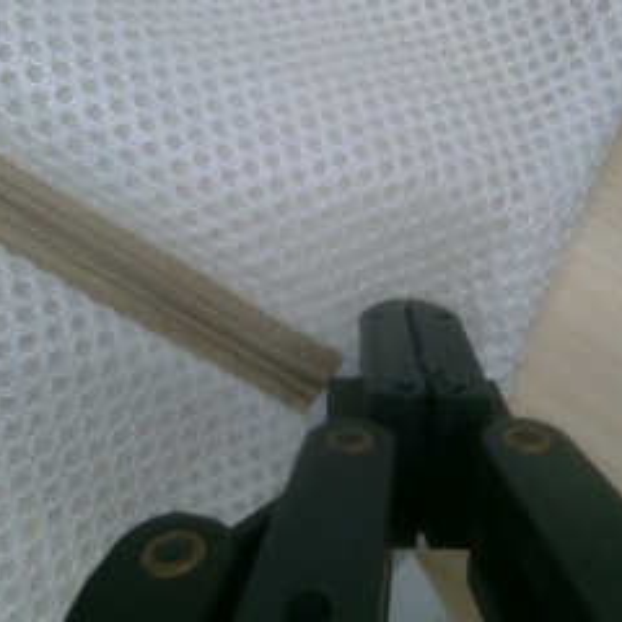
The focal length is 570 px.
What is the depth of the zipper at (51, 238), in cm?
10.2
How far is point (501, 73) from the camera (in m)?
0.11
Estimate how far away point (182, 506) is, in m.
0.10
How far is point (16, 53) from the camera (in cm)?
10.1
